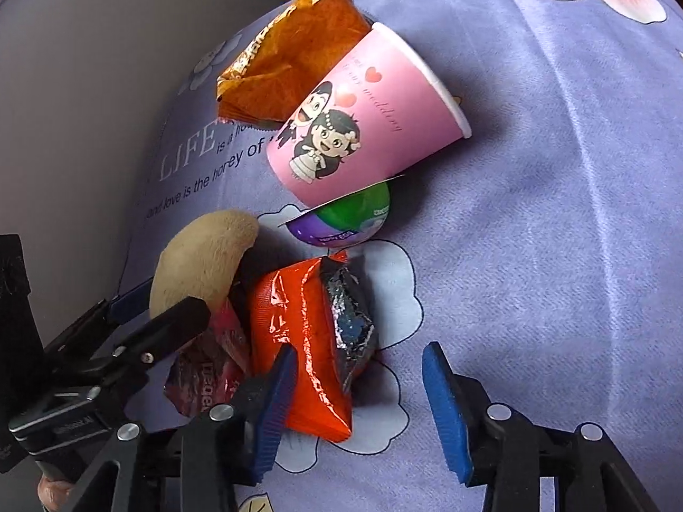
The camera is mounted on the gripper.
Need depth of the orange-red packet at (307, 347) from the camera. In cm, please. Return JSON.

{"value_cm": 13.9}

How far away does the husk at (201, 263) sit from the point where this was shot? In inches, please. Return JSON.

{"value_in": 6.1}

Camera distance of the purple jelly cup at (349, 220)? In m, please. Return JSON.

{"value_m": 0.144}

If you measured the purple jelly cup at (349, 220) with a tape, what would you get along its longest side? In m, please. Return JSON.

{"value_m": 0.046}

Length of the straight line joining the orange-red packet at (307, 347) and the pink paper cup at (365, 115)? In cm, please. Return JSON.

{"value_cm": 10.3}

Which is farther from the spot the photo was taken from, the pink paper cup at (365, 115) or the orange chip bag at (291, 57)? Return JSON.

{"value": "orange chip bag"}

